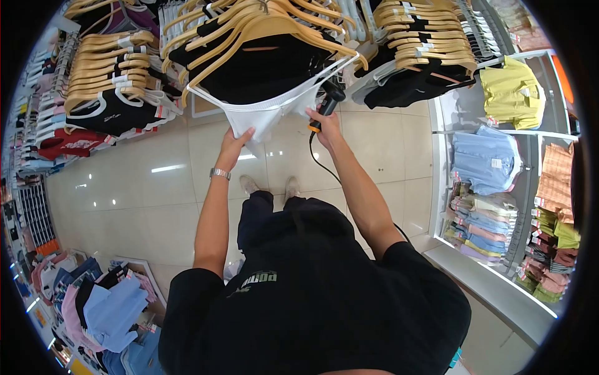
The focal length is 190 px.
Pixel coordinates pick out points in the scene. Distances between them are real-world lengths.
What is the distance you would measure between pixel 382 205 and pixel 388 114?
1.254 metres

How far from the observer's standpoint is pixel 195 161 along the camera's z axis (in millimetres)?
1228

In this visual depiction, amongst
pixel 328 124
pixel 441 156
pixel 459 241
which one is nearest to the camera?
pixel 328 124

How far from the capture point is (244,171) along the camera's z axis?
1.246 m

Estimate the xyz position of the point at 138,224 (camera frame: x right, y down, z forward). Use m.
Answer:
(-1.519, 0.378, 1.392)

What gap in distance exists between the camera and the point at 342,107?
1.300 meters

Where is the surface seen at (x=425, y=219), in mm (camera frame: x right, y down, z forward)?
(1263, 317, 1486)

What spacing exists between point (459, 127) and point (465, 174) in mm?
516

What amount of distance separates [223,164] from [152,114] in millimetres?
408

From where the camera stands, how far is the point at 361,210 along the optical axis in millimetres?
413

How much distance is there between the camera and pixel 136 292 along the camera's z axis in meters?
0.959

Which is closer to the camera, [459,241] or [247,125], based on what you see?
[247,125]

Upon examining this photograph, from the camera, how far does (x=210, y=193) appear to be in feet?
1.442

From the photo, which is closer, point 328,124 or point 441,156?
point 328,124

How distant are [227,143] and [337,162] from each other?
29.0cm

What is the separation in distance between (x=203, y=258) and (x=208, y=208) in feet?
0.397

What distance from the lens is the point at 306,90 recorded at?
0.406 metres

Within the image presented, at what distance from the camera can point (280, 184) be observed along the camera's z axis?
137.7 centimetres

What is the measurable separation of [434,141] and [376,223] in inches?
59.14

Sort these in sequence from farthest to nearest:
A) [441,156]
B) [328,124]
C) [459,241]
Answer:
1. [441,156]
2. [459,241]
3. [328,124]

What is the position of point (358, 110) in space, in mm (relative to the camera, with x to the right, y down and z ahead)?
(491, -568, 1303)

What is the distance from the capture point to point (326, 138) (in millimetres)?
491
